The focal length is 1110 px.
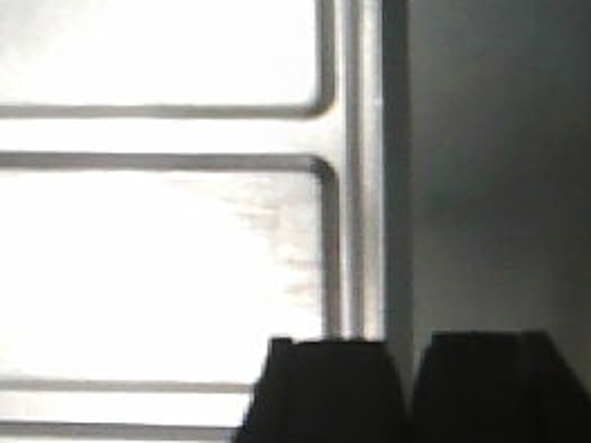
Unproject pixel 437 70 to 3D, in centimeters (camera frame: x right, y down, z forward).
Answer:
(2.2, -2.4, 17.3)

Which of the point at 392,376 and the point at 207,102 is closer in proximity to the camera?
the point at 392,376

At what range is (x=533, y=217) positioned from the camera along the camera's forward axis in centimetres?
17.8

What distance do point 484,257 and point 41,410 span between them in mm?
78

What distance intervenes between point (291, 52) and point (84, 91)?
1.31 inches

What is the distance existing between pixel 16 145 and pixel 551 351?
0.103 m

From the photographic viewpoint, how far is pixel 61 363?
19.2 cm

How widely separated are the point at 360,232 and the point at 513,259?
26mm

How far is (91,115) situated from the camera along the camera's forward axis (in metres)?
0.178

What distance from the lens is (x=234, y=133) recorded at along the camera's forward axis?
0.574 ft

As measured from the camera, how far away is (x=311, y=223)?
178mm

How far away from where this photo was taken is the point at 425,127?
0.176 meters

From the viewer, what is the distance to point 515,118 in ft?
0.568

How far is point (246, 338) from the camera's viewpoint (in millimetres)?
185

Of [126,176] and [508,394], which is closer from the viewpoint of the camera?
[508,394]

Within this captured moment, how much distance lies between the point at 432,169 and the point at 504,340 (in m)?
0.069

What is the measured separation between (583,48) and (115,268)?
83mm

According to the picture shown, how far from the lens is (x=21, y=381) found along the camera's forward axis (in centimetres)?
19.4

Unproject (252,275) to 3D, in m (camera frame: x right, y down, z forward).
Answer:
(-0.007, 0.009, 0.182)

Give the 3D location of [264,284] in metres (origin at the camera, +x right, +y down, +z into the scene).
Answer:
(-0.005, 0.010, 0.182)

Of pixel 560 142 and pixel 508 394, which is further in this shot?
pixel 560 142
